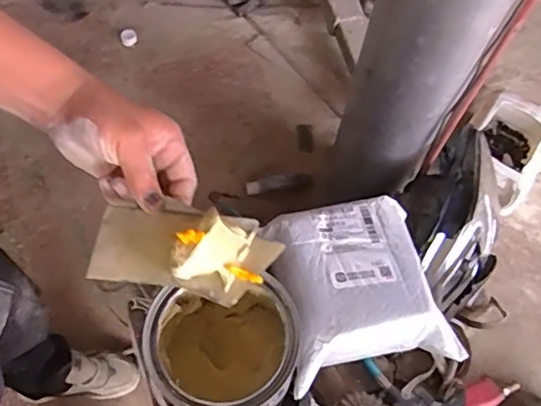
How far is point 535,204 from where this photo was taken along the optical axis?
5.324ft

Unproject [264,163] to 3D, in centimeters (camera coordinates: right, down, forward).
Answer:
(-2.0, -12.0, 173.5)

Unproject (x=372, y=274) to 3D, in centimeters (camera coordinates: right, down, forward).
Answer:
(11.4, 8.0, 62.7)

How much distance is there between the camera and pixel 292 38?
1.898 m

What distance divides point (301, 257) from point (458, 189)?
0.634 m

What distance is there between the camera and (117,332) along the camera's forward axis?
137.2 cm

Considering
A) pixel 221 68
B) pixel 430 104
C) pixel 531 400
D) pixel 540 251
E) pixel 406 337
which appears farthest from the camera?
pixel 221 68

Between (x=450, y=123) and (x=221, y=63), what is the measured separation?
0.905 m

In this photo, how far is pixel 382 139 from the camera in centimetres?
117.6

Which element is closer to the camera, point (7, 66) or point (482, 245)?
point (7, 66)

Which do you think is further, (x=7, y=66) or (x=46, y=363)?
(x=46, y=363)

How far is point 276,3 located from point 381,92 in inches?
41.73

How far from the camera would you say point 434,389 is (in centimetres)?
68.3

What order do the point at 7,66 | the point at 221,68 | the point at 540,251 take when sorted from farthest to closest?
the point at 221,68, the point at 540,251, the point at 7,66

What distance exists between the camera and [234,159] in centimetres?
180.0

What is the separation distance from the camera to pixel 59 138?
1.610ft

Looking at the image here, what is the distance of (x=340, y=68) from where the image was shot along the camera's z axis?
1789 mm

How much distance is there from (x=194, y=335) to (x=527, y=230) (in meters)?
1.234

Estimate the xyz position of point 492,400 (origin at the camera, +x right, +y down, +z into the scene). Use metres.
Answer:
(0.264, 0.234, 0.667)

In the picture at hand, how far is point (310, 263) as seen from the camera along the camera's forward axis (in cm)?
63.0

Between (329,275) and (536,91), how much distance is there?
58.69 inches

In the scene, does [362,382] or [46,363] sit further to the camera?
[46,363]

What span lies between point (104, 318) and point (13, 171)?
1.816 ft
